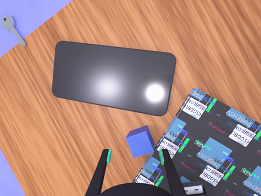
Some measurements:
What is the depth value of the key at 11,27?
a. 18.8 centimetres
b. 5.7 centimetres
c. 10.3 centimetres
a.

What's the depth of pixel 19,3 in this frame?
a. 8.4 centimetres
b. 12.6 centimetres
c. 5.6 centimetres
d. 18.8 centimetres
d.

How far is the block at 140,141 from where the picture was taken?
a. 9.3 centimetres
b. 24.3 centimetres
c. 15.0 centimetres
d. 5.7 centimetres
c.

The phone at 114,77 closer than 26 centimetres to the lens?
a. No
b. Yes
b.

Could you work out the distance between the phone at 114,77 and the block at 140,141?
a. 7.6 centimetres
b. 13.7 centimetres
a.

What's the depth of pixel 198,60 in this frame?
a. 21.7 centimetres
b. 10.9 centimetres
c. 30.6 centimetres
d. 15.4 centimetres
d.

